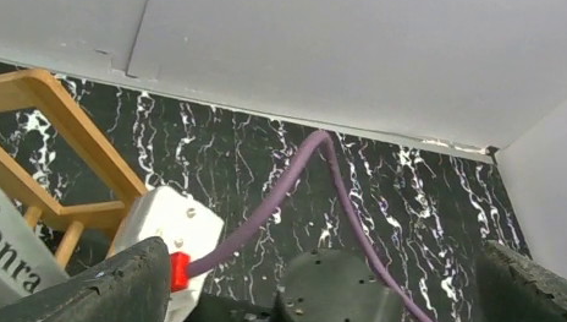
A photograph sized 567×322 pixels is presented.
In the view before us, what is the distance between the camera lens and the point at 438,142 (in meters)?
1.05

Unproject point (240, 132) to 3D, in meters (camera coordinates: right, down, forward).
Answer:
(-0.066, -0.044, 0.844)

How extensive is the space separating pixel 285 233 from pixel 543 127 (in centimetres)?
61.3

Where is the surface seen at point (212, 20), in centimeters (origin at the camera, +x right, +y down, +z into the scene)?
(-9.8, -19.6, 76.0)

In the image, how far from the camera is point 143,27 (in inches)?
29.79

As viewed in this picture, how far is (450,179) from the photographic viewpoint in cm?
99.7

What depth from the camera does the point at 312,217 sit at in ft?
2.64

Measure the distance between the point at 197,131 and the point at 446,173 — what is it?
492mm

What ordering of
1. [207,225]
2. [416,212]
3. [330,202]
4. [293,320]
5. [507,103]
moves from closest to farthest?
[293,320] < [207,225] < [330,202] < [416,212] < [507,103]

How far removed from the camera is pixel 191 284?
0.27 m

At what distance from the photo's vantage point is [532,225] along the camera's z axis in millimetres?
1009

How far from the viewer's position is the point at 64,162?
27.14 inches

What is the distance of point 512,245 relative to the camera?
0.96 metres

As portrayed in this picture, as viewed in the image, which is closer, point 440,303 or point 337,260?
point 337,260

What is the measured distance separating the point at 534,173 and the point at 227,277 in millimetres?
690

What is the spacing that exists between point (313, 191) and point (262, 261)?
0.533 feet

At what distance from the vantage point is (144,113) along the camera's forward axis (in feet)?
2.59

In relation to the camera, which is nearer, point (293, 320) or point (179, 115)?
point (293, 320)

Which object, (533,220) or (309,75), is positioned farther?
(533,220)

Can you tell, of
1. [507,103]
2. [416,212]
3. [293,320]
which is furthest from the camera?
[507,103]

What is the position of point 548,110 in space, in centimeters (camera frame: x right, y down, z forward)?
(53.4, -10.2, 102.4)

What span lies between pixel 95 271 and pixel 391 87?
0.85m

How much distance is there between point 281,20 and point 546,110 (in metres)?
0.60
